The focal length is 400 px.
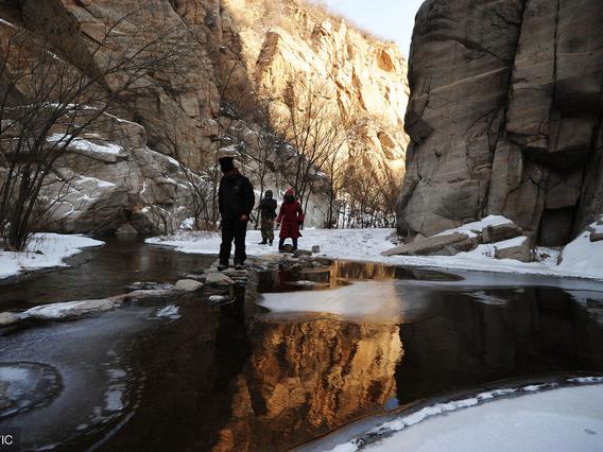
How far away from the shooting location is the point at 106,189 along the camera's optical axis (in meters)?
23.3

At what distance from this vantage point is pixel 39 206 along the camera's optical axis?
35.3 feet

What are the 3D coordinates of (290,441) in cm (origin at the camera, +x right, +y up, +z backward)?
(-5, -103, -188)

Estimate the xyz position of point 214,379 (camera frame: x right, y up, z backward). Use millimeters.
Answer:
(-569, -1008, -2592)

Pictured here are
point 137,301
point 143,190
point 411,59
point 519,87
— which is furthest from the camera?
point 143,190

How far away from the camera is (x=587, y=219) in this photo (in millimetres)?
12071

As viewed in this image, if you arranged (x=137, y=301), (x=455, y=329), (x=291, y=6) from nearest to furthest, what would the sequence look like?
(x=455, y=329)
(x=137, y=301)
(x=291, y=6)

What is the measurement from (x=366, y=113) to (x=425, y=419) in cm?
6224

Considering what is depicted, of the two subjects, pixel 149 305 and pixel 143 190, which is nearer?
pixel 149 305

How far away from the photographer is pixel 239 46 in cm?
4447

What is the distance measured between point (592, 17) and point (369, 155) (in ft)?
134

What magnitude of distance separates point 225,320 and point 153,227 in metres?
23.9

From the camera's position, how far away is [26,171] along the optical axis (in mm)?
9040

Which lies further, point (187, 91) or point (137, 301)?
point (187, 91)

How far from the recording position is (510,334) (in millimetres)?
3897

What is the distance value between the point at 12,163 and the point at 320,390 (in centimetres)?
947

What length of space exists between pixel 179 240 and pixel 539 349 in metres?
16.3

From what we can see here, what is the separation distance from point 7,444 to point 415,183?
15.9m

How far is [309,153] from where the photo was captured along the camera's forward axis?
31870 mm

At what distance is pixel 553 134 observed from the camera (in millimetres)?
12885

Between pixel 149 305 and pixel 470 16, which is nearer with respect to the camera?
pixel 149 305

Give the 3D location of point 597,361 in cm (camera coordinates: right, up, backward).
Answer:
(236, -108, -319)

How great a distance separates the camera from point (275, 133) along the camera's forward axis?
1310 inches
